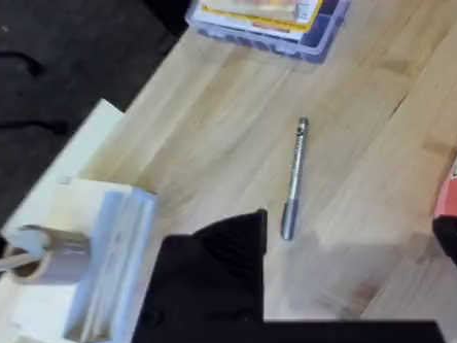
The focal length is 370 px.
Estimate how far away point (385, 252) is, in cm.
38.0
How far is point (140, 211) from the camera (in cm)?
46.1
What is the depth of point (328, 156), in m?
0.42
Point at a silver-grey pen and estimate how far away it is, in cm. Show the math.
Pixel: (288, 219)
Endpoints: (286, 240), (303, 118)
Span in pixels = sqrt((303 - 286)^2 + (240 - 118)^2) = 123 px
Physical span ≈ 14.2 cm
Distance = focal length * physical span / span in pixels = 370 * 14.2 / 123 = 42.7 cm
